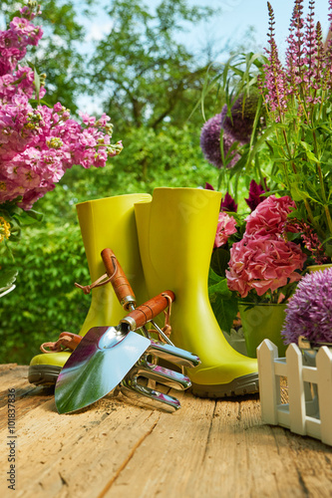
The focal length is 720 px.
- Hey, how wide's the pair of yellow rubber boots (cm)?
- ~31 cm
- I'm curious how long the pink flower cluster at (265, 251) is. [cm]
- ~16 cm
- Before I do anything, I need to know how wide the metal tool blade at (97, 367) is. [cm]
- ~7 cm
- Camera-wise, the metal tool blade at (97, 367) or the pair of yellow rubber boots, which is closer?
- the metal tool blade
